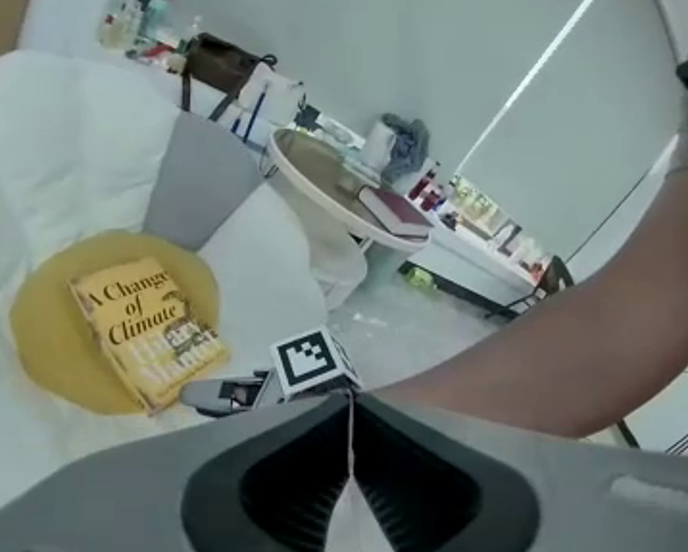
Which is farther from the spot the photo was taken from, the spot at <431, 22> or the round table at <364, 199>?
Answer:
spot at <431, 22>
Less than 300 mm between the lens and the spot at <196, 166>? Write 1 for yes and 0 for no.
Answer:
0
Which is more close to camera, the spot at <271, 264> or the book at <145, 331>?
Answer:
book at <145, 331>
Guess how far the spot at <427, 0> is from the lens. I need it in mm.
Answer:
946
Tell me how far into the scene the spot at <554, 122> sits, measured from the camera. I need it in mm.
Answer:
1365
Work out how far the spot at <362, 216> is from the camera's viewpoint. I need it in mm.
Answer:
690
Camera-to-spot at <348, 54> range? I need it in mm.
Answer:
1084
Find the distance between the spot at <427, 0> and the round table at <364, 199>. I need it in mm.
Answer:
1081
